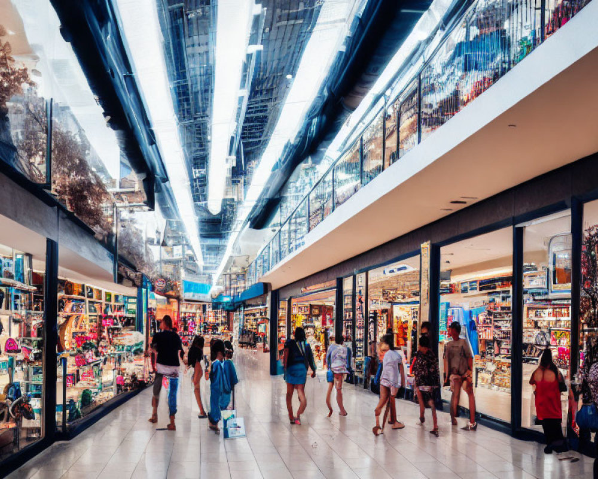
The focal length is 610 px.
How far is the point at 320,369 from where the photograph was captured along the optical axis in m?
20.9

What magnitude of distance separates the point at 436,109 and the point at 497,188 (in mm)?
1761

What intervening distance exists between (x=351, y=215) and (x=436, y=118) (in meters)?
3.15

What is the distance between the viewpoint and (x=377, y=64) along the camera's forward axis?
7562mm

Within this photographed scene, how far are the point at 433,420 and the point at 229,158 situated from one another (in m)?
6.01

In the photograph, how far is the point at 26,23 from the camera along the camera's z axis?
492 cm

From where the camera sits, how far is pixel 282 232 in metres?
18.5

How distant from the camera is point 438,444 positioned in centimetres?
732

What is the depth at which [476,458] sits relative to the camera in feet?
21.4

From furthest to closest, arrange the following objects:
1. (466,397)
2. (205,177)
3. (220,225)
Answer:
(220,225) → (205,177) → (466,397)

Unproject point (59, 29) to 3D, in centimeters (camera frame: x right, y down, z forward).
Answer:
(-232, -203, 589)

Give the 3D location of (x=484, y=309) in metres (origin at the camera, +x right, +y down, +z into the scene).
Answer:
(3.12, 1.18, 10.24)

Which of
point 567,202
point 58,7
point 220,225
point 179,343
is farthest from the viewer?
point 220,225

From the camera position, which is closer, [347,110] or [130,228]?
[347,110]

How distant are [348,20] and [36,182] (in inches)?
149

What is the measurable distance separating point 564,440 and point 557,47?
418cm

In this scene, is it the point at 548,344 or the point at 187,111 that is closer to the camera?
the point at 548,344

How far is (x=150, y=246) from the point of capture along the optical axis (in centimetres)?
1498

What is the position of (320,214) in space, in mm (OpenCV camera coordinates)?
(459, -522, 12797)

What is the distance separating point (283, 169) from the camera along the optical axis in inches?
509

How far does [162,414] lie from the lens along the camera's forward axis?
9961mm

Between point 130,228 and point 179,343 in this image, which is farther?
point 130,228

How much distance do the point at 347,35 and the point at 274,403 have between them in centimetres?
707
